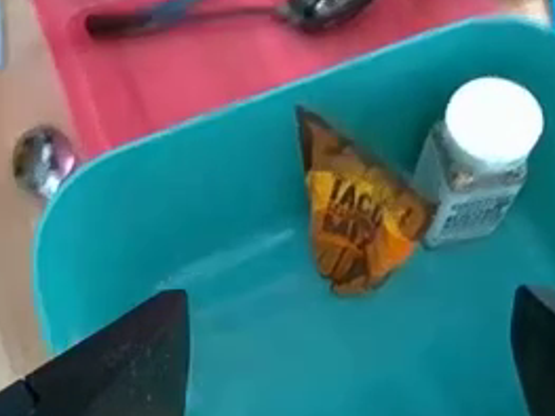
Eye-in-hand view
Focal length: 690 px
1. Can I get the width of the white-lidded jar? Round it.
about 5 cm
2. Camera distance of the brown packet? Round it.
about 33 cm
